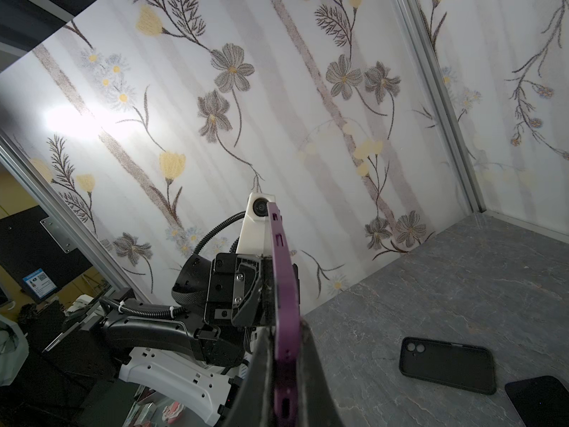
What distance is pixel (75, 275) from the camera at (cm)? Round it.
74 centimetres
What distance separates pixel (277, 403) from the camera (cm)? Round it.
7 centimetres
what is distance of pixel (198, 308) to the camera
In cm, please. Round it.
32 centimetres
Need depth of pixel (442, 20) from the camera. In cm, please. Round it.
54 centimetres
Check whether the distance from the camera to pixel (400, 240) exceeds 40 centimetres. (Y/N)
Y
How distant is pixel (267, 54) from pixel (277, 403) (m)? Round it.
0.68 metres
